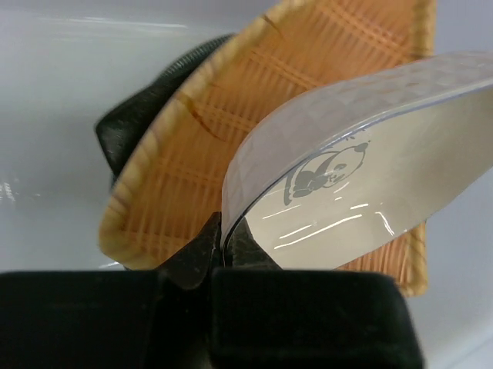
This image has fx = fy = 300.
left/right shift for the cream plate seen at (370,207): 9 cm right.
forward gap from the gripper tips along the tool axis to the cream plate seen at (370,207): 3 cm.
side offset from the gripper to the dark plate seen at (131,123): 5 cm left.
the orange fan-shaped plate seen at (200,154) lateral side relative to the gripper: Left.
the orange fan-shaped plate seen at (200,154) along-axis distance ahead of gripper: 4 cm.
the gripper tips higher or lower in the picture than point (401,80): Lower.
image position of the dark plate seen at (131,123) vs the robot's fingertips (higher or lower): Higher.
